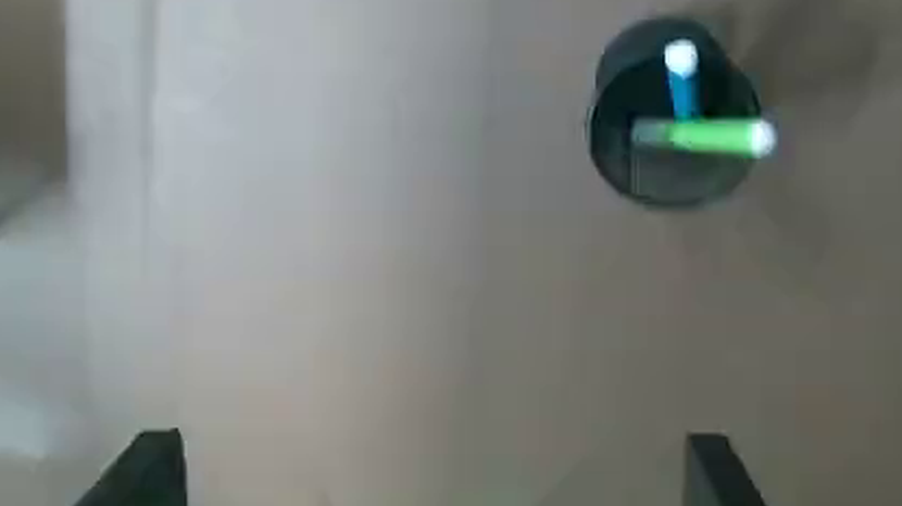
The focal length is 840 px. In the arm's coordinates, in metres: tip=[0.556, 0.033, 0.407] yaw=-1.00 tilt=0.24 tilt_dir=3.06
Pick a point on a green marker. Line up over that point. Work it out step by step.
Green marker: pixel (746, 140)
Going straight down, the gripper lands at: (567, 40)
Offset right in the image ≈ 0.096 m
Offset up in the image ≈ -0.026 m
Image right, in the arm's axes = (cos(yaw), sin(yaw)) = (cos(-1.00), sin(-1.00)) = (0.540, -0.841)
Image up, in the arm's axes = (-sin(yaw), cos(yaw)) = (0.841, 0.540)
Move = offset right × image right + offset up × image up = 0.096 × (0.540, -0.841) + (-0.026) × (0.841, 0.540) = (0.030, -0.095) m
New position = tip + move = (0.556, 0.033) + (0.030, -0.095) = (0.586, -0.062) m
Distance to move = √(0.030² + (-0.095)²) = 0.100 m
Already lined up (within 0.02 m)? 0.100 ≥ 0.02, so no
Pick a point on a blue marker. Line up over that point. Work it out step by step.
Blue marker: pixel (683, 59)
Going straight down, the gripper lands at: (567, 40)
Offset right in the image ≈ 0.063 m
Offset up in the image ≈ 0.014 m, ignoring height (the point only appears below the landing spot because of the viewpoint)
Image right, in the arm's axes = (cos(yaw), sin(yaw)) = (cos(-1.00), sin(-1.00)) = (0.540, -0.841)
Image up, in the arm's axes = (-sin(yaw), cos(yaw)) = (0.841, 0.540)
Move = offset right × image right + offset up × image up = 0.063 × (0.540, -0.841) + 0.014 × (0.841, 0.540) = (0.046, -0.045) m
New position = tip + move = (0.556, 0.033) + (0.046, -0.045) = (0.602, -0.012) m
Distance to move = √(0.046² + (-0.045)²) = 0.064 m
Already lined up (within 0.02 m)? 0.064 ≥ 0.02, so no
